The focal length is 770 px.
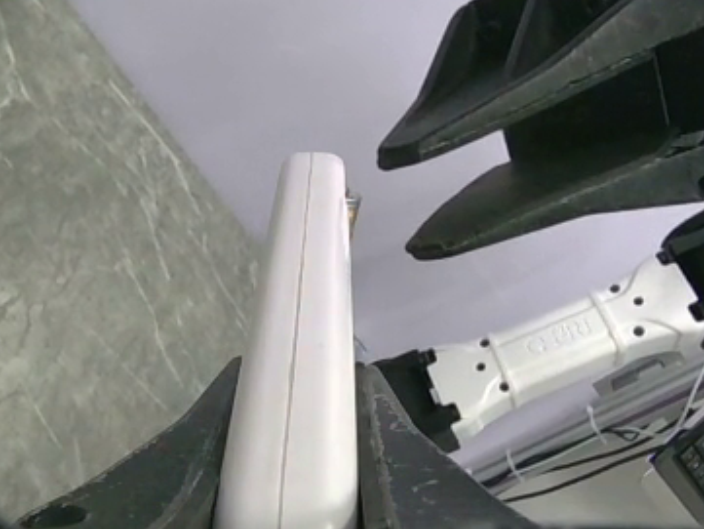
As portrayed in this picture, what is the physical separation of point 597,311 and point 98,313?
0.35 m

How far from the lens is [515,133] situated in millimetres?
232

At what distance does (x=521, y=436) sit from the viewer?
35.64 inches

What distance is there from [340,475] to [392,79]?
727 mm

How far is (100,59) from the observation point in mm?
739

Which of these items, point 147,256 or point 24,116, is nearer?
point 24,116

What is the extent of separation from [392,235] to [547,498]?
1.145 feet

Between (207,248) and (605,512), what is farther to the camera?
(605,512)

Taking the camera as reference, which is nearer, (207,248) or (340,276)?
(340,276)

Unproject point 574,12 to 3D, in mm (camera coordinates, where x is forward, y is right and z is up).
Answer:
(215, 62, 70)

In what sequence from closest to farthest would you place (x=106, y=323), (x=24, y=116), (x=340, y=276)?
(x=340, y=276) → (x=106, y=323) → (x=24, y=116)

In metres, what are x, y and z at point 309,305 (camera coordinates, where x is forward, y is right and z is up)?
(0.119, -0.007, -0.006)

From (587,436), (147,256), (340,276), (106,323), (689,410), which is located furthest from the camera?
(587,436)

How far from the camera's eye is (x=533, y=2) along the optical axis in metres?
0.21

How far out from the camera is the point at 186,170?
76.5cm

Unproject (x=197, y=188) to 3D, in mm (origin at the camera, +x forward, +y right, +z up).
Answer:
(769, -155, 76)

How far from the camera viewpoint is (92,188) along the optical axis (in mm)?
608

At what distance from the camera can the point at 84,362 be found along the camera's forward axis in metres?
0.49

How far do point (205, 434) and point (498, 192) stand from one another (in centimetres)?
12.7

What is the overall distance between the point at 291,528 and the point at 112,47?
2.528 ft

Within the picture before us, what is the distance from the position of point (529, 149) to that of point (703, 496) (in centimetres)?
70.4

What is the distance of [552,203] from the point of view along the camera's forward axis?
7.49 inches

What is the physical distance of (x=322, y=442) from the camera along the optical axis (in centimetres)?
9.0
